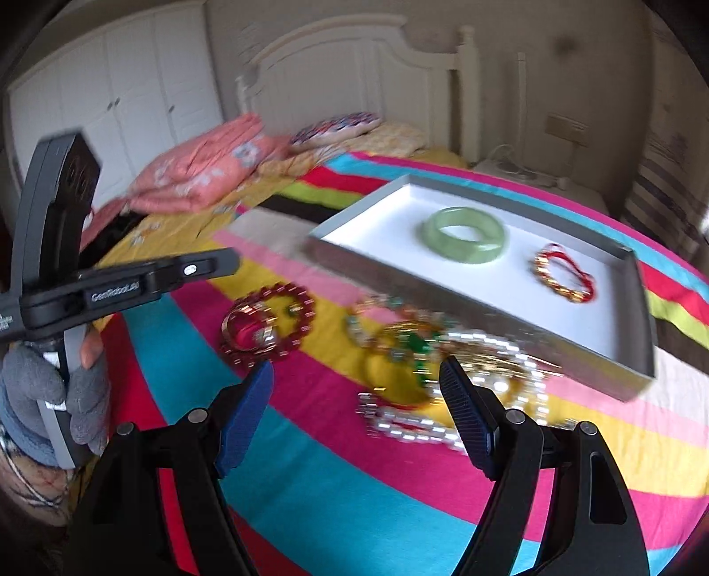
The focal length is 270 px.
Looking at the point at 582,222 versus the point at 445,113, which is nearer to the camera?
the point at 582,222

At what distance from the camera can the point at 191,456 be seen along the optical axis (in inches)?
2.04

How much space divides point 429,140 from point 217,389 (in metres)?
1.163

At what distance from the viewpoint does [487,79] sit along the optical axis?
27.38 inches

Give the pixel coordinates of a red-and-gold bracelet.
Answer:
[564,277]

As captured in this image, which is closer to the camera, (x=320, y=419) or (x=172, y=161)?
(x=320, y=419)

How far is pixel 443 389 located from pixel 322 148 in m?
0.967

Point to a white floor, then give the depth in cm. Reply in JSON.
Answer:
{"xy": [399, 208], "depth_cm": 30.3}

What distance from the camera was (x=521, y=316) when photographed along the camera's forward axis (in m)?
0.175

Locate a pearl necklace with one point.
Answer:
(436, 436)

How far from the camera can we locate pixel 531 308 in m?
0.179

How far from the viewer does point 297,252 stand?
269 millimetres

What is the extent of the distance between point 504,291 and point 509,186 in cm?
25.2

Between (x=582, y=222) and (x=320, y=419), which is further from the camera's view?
(x=582, y=222)

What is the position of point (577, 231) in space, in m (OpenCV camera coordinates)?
(0.235, -0.066, 0.215)

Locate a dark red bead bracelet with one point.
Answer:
(270, 319)

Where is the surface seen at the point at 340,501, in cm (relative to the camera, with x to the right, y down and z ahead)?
(-0.8, 10.5, 10.8)

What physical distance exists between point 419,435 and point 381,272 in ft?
0.377

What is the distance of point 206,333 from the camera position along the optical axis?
0.202m

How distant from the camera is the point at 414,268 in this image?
226 mm

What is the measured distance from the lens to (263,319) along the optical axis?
204mm

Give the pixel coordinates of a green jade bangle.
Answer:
[464, 234]
